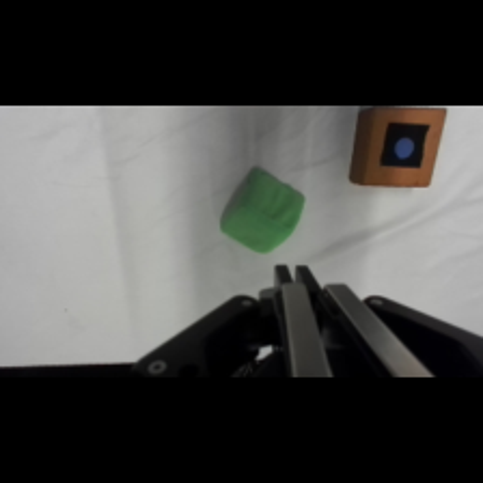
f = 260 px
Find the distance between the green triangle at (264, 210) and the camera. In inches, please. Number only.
13
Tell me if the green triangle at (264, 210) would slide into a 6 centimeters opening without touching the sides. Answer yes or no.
no
